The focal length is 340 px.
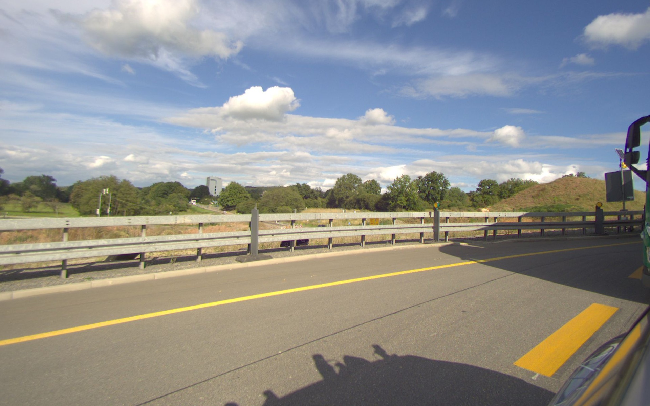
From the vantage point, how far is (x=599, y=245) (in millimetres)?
11765

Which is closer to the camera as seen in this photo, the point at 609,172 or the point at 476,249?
the point at 476,249

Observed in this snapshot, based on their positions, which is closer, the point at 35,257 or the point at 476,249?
the point at 35,257

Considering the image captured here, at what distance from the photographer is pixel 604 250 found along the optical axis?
1059cm

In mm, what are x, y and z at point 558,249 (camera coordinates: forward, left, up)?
(10713, -7570, -1554)

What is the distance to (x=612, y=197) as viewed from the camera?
18.5m

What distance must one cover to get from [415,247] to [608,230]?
45.2ft

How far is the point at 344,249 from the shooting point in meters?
10.3

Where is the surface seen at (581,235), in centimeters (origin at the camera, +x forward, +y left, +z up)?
(1439, -1116, -152)

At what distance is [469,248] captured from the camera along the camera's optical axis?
11.0 m

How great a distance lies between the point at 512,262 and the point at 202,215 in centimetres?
763

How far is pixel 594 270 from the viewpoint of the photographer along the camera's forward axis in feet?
24.2

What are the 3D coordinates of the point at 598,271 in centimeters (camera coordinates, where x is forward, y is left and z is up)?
(725, -598, -151)

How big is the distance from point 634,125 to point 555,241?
31.2 feet

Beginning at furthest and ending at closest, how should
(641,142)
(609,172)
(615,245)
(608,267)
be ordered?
(609,172), (615,245), (608,267), (641,142)

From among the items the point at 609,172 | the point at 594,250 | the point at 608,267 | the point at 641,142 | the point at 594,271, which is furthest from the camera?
the point at 609,172

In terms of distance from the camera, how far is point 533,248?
11.0 meters

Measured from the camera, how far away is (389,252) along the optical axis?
32.3 feet

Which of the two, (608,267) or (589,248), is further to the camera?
(589,248)

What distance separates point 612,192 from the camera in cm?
1845

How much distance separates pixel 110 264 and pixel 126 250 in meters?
1.17

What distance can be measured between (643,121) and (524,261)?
14.1ft

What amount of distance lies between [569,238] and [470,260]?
8.61 metres
